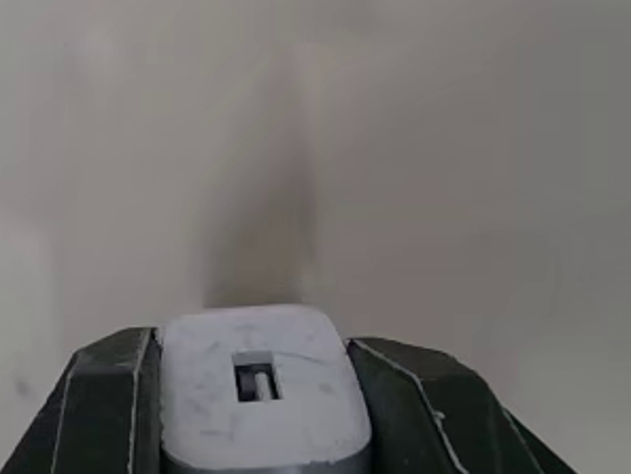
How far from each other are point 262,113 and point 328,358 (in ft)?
0.118

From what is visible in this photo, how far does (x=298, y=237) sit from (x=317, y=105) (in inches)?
0.75

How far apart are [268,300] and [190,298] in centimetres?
1.1

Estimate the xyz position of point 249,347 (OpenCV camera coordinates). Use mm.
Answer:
(-7, 12, 93)

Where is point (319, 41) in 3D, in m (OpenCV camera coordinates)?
(0.000, -0.025, 0.109)

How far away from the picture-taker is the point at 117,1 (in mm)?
105

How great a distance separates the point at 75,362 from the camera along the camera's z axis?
0.079m

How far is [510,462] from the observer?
0.071 meters

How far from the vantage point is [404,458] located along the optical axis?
78 millimetres

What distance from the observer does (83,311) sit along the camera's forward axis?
0.392 feet

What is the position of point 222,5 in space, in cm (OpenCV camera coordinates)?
(-1.2, -2.9, 10.6)

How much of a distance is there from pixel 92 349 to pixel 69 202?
3.7cm

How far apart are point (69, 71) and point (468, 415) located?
66 millimetres

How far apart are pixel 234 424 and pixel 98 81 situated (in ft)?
0.164

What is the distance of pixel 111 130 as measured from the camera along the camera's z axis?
11.0 centimetres

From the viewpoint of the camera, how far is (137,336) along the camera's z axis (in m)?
0.086

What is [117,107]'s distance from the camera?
0.109 m

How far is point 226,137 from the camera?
0.112m
